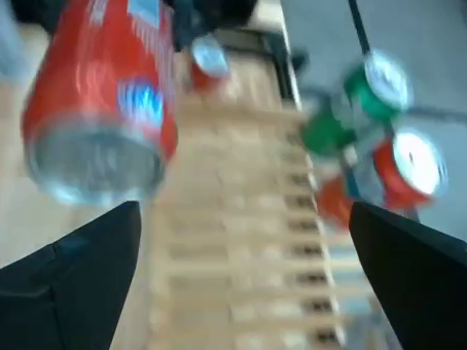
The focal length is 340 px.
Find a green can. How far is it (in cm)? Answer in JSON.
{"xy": [374, 98], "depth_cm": 30.4}
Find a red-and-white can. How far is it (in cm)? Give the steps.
Pixel: (395, 179)
Opposite edges: (362, 159), (399, 209)
Apparent size = √((399 - 362)² + (209 - 159)²) = 62 px
Actual size ≈ 5.3 cm
Distance from the camera = focal length × actual size / apparent size = 340 × 5.3 / 62 = 29.1 cm
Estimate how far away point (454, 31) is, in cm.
257.6
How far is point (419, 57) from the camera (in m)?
2.30
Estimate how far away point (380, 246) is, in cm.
9.0
